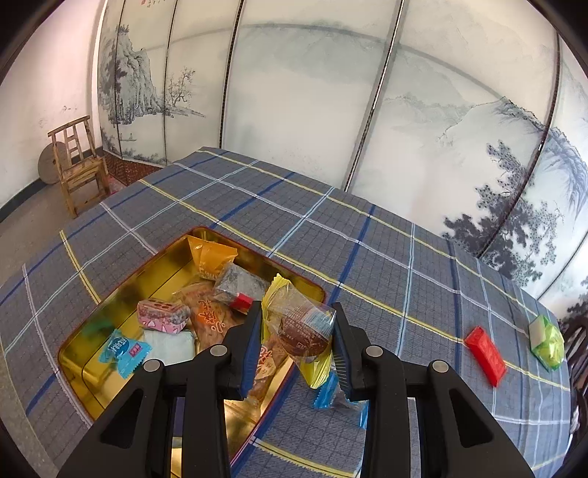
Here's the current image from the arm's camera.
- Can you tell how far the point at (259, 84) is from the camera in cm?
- approximately 57.2 centimeters
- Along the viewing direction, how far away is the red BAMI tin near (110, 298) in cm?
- approximately 16.2 centimeters
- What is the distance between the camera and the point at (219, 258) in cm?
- approximately 24.0 centimeters
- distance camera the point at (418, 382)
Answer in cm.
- approximately 6.1 centimeters
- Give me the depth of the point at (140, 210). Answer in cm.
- approximately 33.3 centimeters
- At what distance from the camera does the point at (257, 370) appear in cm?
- approximately 17.7 centimeters
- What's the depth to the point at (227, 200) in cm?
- approximately 39.7 centimeters
